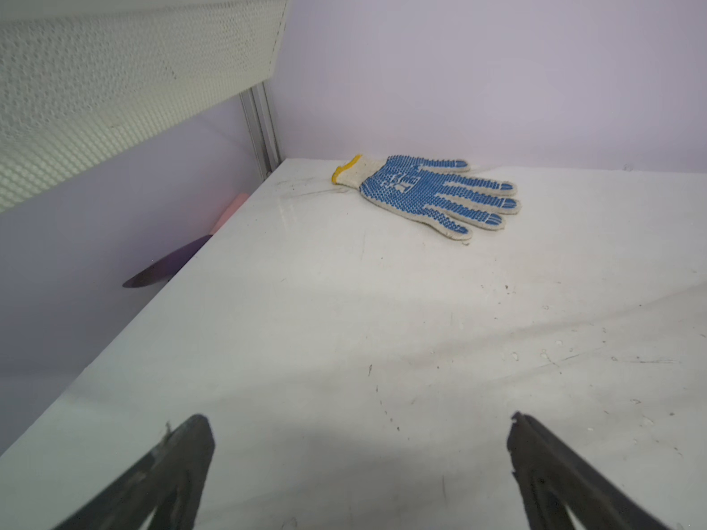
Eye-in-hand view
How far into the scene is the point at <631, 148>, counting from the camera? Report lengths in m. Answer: Around 0.368 m.
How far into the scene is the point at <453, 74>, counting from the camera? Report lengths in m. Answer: Around 0.378 m.
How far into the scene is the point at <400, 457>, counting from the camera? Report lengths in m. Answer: Around 0.164 m.
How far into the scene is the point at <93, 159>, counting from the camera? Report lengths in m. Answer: Around 0.146 m.
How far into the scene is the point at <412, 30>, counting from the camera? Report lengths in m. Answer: Around 0.363 m.
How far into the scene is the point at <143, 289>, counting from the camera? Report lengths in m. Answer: Around 0.315 m.
